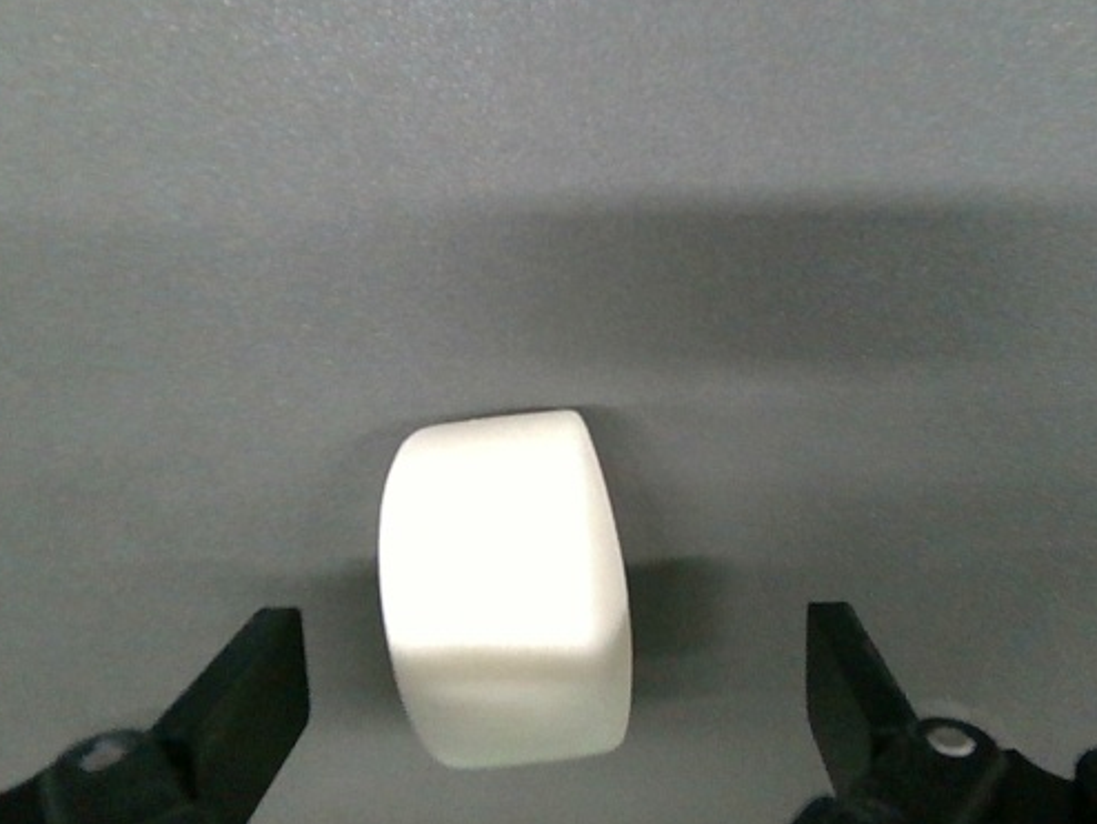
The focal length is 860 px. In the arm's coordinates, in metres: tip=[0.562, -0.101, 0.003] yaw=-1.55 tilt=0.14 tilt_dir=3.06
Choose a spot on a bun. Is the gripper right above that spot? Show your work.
Bun: at (507, 618)
Where the gripper would land: (559, 661)
Error right in the image ≈ -0.005 m
Error up in the image ≈ 0.024 m
Image right, in the arm's axes = (cos(yaw), sin(yaw)) = (cos(-1.55), sin(-1.55)) = (0.021, -1.000)
Image up, in the arm's axes = (-sin(yaw), cos(yaw)) = (1.000, 0.021)
Move = error right * image right + error up * image up = -0.005 * (0.021, -1.000) + 0.024 * (1.000, 0.021) = (0.024, 0.006) m
Target = tip + move = (0.562, -0.101) + (0.024, 0.006) = (0.586, -0.095) m
Length of the move = sqrt(0.024^2 + 0.006^2) = 0.025 m
Lined up (within 0.02 m)? 0.025 >= 0.02, so no
